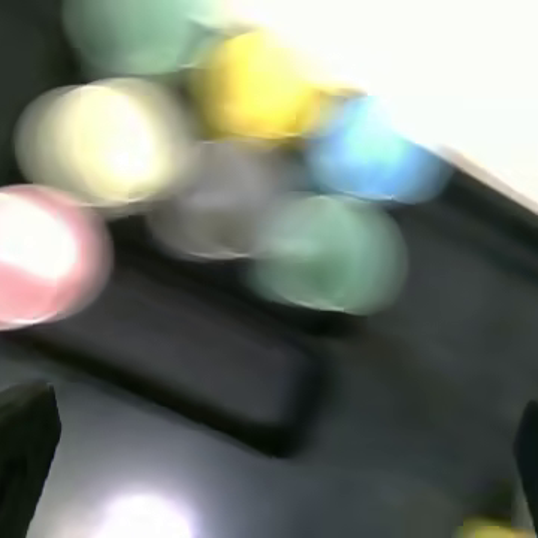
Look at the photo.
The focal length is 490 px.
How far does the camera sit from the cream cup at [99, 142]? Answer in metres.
0.292 m or so.
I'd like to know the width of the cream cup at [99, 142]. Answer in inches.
Somewhere near 3.0 in.
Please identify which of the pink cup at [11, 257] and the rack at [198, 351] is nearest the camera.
Looks like the pink cup.
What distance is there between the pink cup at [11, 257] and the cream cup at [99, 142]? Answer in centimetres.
That's roughly 8.5 cm.
